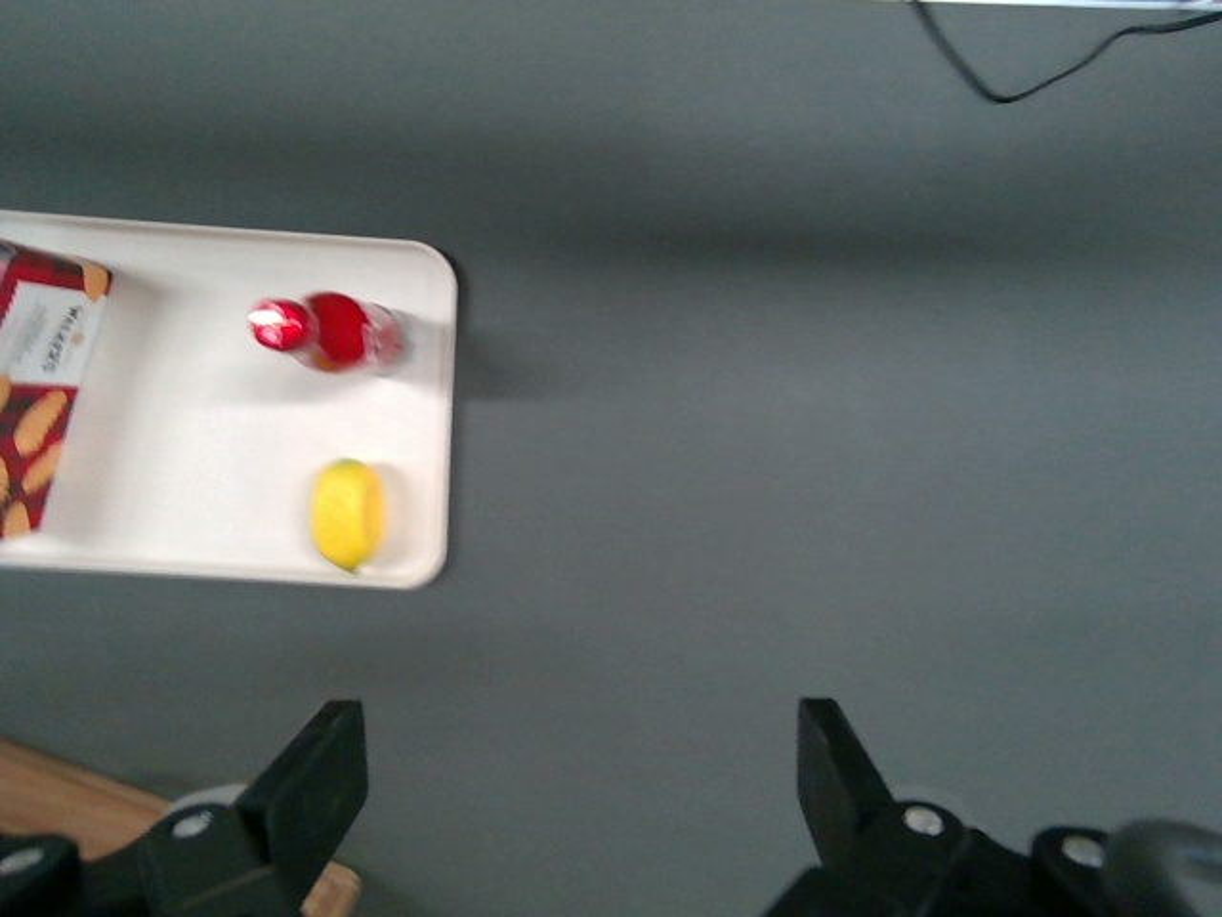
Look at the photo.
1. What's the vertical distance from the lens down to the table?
approx. 0.588m
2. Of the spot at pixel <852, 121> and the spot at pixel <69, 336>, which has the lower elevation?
the spot at pixel <852, 121>
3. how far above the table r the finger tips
approx. 0.437m
